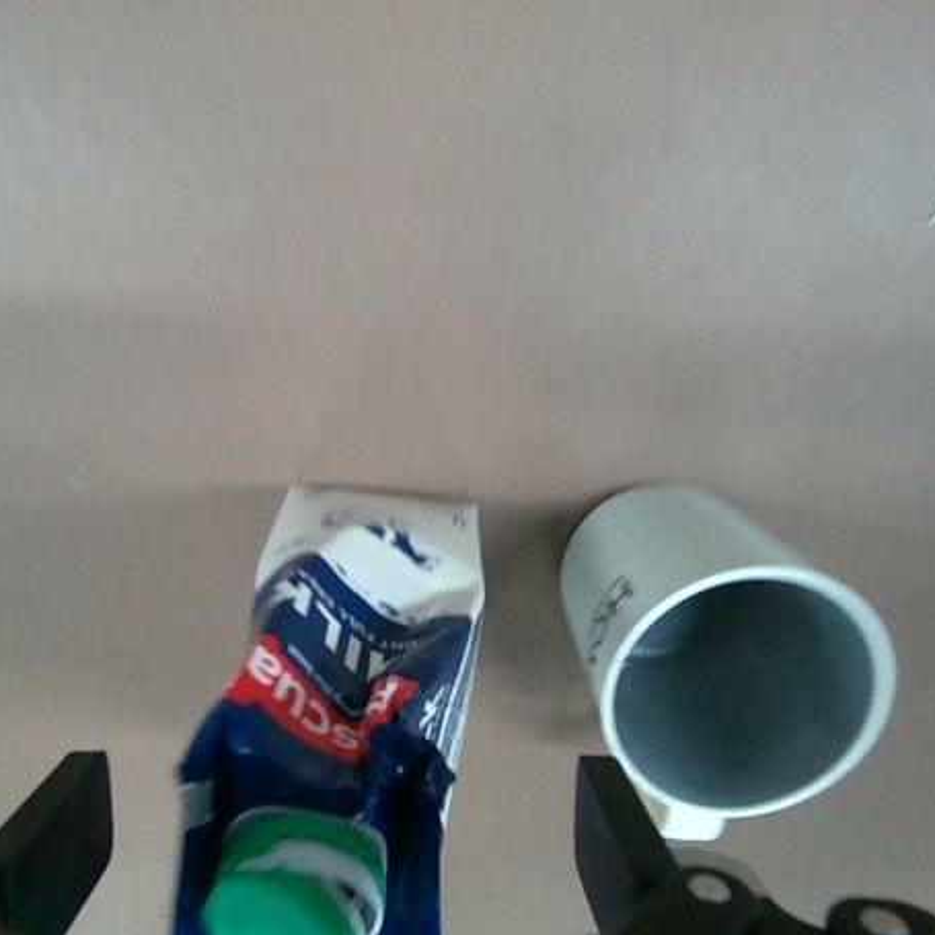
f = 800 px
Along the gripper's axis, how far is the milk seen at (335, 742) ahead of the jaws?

7 millimetres

